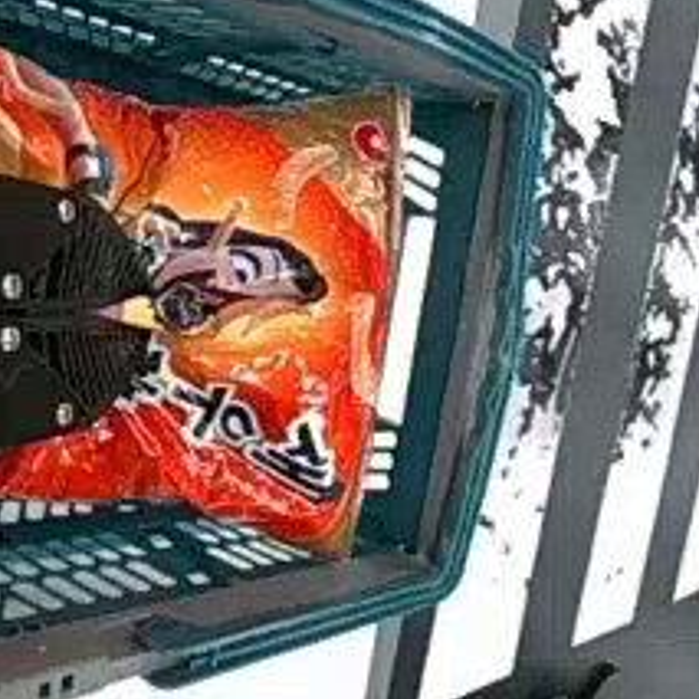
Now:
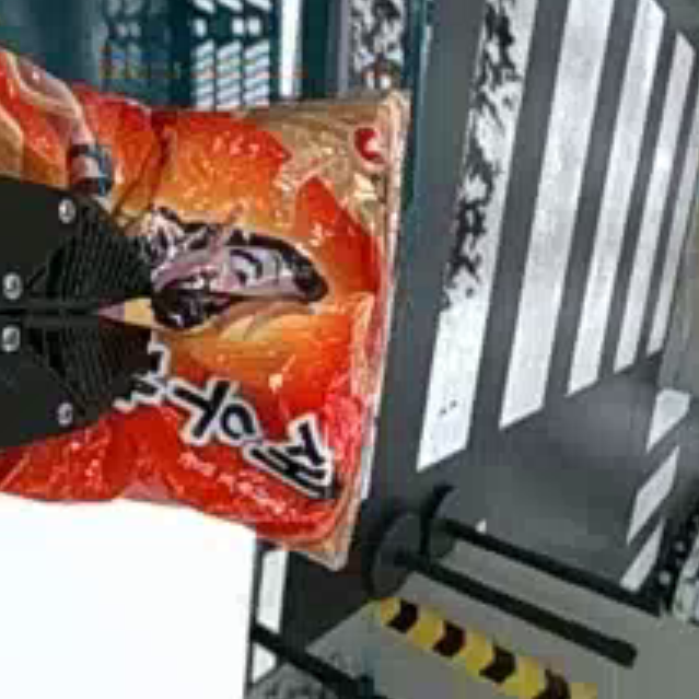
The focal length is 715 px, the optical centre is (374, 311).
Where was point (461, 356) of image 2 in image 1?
[632, 515]
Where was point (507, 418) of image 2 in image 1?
[684, 587]
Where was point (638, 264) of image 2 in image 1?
out of view
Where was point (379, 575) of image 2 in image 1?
out of view
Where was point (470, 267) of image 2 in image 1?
[648, 414]
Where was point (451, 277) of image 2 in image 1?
[626, 425]
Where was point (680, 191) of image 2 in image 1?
out of view
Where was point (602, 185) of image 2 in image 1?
out of view
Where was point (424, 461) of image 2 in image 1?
[582, 634]
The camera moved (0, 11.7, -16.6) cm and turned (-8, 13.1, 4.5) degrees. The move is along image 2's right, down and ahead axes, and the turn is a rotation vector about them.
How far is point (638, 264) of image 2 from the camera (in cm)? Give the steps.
In image 1: out of view, so can't triangulate
Estimated depth ~ 477.8 cm
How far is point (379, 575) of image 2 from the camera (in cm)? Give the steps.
In image 1: out of view, so can't triangulate
Estimated depth ~ 254.2 cm
